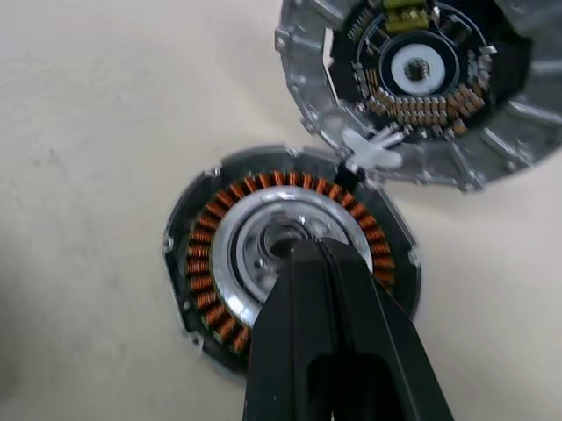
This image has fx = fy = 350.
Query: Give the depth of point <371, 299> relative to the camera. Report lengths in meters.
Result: That's 0.066 meters.
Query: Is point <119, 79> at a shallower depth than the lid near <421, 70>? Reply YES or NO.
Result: NO
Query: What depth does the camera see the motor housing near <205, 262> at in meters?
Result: I'd estimate 0.123 meters.
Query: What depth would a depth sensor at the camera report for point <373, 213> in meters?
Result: Looks like 0.137 meters.
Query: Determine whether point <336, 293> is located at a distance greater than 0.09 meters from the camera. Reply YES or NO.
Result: NO
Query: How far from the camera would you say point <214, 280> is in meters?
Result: The camera is 0.120 meters from point <214, 280>.
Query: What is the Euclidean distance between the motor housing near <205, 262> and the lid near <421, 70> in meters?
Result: ~0.098 meters
